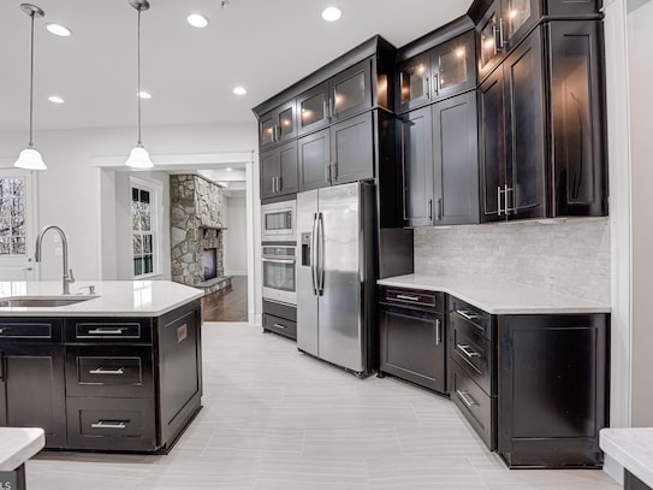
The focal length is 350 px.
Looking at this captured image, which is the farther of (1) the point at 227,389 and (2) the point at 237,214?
(2) the point at 237,214

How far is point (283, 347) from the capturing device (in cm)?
402

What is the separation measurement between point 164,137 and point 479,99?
4.16 metres

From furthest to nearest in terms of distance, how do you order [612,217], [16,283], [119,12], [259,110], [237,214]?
[237,214]
[259,110]
[16,283]
[119,12]
[612,217]

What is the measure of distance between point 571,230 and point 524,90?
2.99 ft

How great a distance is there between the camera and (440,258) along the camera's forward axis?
3.35 meters

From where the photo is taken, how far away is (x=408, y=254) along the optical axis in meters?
3.46

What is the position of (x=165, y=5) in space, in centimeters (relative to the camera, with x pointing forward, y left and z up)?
(244, 115, 171)

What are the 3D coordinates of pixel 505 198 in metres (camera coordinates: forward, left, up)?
(2.31, -1.17, 0.31)

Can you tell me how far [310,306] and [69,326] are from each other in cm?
208

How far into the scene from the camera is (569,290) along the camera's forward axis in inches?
88.4

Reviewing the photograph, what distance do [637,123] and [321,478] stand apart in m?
2.41

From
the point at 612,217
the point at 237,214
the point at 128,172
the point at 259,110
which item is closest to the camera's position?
the point at 612,217

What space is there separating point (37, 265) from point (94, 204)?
1.21m

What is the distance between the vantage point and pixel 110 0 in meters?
2.36

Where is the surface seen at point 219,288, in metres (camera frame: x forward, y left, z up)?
(8.58, 2.66, -1.07)

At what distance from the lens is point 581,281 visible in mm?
2148

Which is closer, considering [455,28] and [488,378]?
[488,378]

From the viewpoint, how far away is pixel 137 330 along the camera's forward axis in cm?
196

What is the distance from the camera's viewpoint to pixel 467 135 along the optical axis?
8.95ft

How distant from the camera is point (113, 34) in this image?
9.04 feet

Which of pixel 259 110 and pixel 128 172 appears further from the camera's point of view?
pixel 128 172

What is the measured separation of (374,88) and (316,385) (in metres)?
2.64
